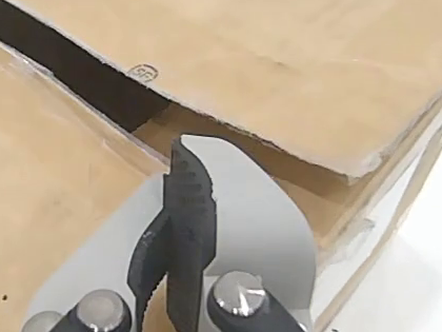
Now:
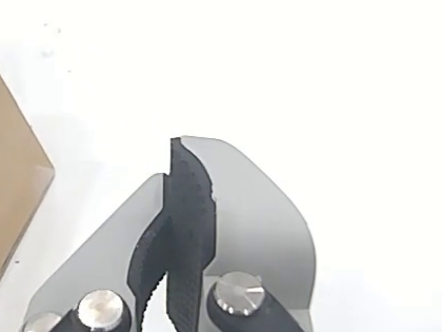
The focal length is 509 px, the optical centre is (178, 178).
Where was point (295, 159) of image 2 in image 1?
out of view
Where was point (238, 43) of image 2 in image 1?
out of view
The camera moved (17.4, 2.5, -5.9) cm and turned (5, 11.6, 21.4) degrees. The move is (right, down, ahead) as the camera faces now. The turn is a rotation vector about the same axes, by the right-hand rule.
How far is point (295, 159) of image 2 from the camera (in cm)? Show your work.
Match in image 1: out of view, so can't triangulate
Depth ≈ 36.3 cm
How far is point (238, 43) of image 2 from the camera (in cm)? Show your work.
Match in image 1: out of view, so can't triangulate
Depth ≈ 44.4 cm
